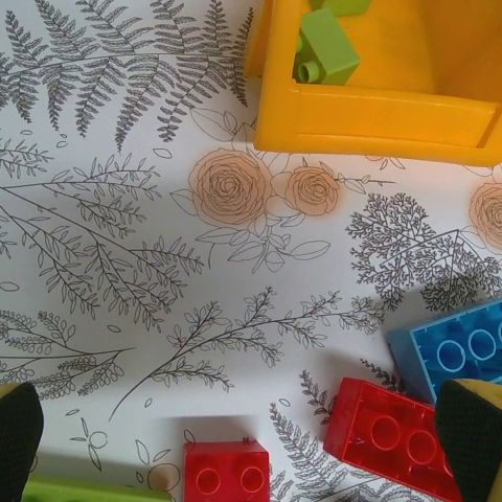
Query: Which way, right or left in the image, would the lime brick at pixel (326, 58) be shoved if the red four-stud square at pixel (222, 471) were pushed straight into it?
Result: Right
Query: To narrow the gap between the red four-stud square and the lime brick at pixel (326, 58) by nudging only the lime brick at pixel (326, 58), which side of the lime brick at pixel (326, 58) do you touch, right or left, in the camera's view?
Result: Right
